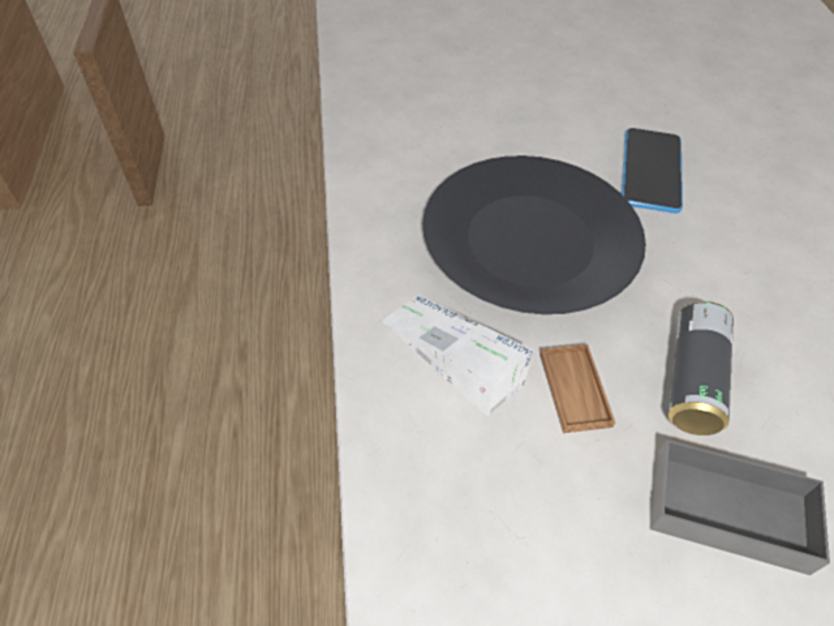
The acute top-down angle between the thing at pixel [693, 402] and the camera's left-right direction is 72°.
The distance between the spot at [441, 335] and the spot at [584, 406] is 158 mm.
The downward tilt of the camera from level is 52°.
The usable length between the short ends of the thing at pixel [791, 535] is 130 mm.
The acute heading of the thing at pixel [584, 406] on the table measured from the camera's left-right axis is 82°.
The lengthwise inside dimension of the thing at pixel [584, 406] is 87 mm.
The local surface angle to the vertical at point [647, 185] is 90°.
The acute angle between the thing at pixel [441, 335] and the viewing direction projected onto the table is 44°.
